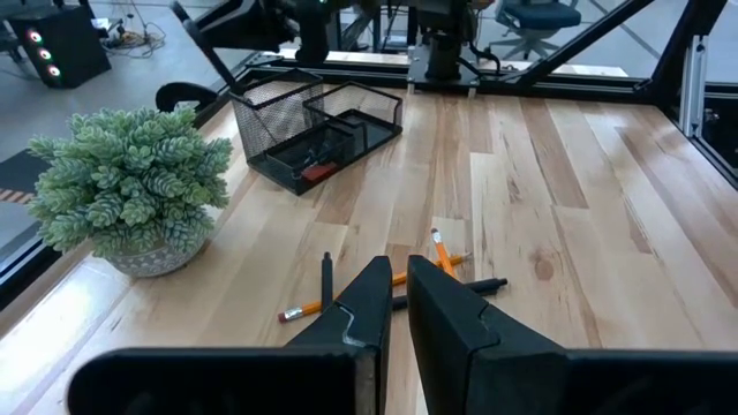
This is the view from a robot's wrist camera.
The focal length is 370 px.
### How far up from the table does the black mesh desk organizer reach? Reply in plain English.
It's 9.5 cm tall.

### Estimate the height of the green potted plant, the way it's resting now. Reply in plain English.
It stands 13.7 cm high.

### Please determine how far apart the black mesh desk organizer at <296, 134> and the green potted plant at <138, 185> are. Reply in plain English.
The distance is about 24.9 cm.

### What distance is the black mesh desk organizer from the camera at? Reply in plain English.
Around 50.6 cm.

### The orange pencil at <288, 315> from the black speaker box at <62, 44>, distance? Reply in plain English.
roughly 343.9 cm

